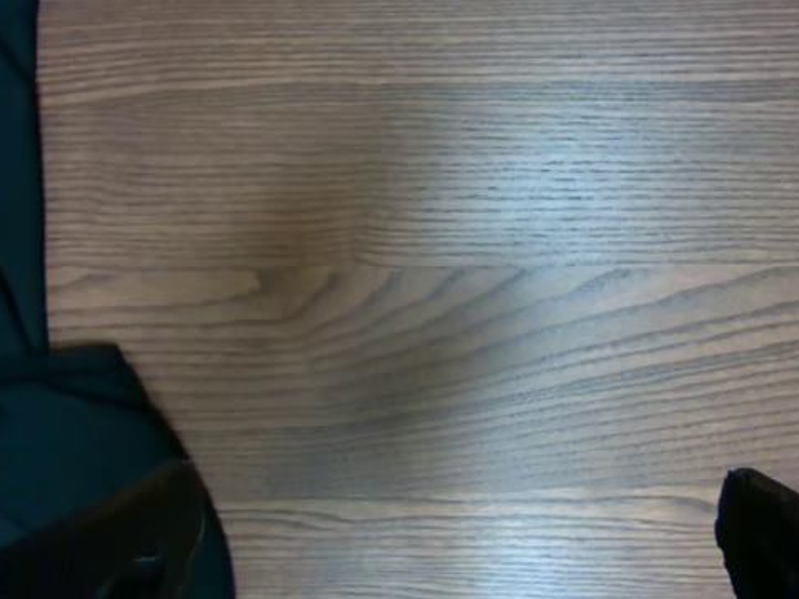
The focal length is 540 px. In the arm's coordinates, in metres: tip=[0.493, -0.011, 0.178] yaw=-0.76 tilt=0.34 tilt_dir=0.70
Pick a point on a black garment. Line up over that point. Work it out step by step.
Black garment: pixel (49, 431)
Going straight down, the gripper lands at: (448, 324)
Offset right in the image ≈ -0.197 m
Offset up in the image ≈ -0.052 m
Image right, in the arm's axes = (cos(yaw), sin(yaw)) = (cos(-0.76), sin(-0.76)) = (0.725, -0.689)
Image up, in the arm's axes = (-sin(yaw), cos(yaw)) = (0.689, 0.725)
Move = offset right × image right + offset up × image up = -0.197 × (0.725, -0.689) + (-0.052) × (0.689, 0.725) = (-0.179, 0.098) m
Target = tip + move = (0.493, -0.011) + (-0.179, 0.098) = (0.314, 0.087) m
Length of the move = √((-0.179)² + 0.098²) = 0.204 m
Lined up before moving (within 0.02 m)? 0.204 ≥ 0.02, so no
